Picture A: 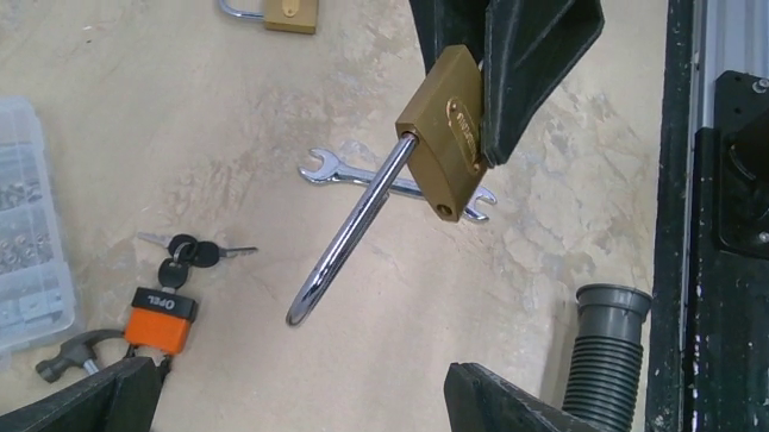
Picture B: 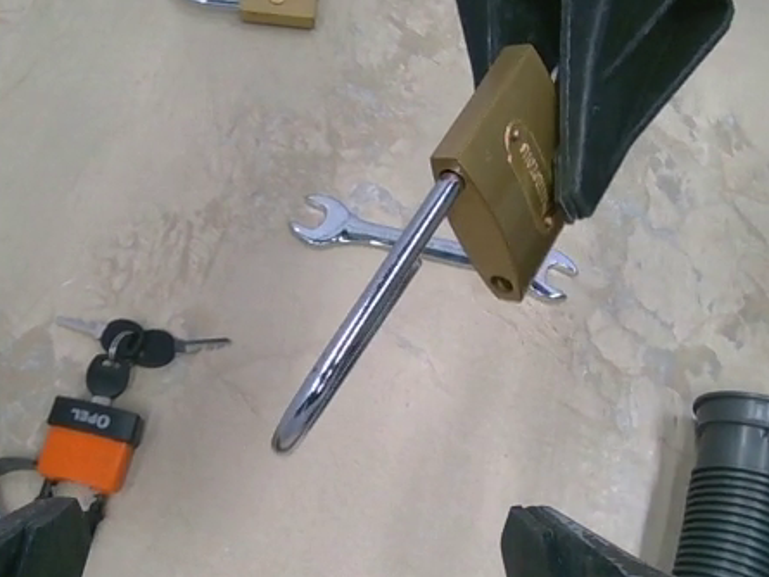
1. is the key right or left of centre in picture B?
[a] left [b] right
a
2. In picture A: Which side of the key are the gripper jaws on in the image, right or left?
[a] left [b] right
b
